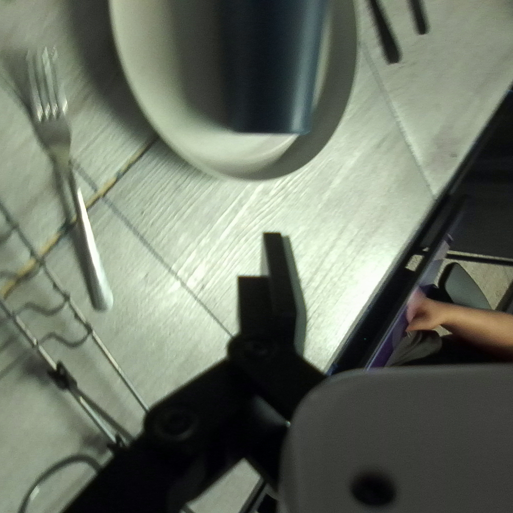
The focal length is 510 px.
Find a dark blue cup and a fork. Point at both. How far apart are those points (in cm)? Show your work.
Dark blue cup: pixel (265, 64), depth: about 36.0 cm
Fork: pixel (69, 192), depth: about 34.9 cm
Gap in the image plane: about 16.3 cm
Depth gap = 36.0 - 34.9 = 1.1 cm
Straight-line distance = sqrt(gap in the image plane^2 + depth gap^2) = sqrt(16.3^2 + 1.1^2) = 16.3 cm
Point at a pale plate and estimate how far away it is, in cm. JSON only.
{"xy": [152, 85], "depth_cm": 36.7}
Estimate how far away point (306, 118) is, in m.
0.39
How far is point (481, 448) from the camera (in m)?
0.07
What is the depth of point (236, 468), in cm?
46.5
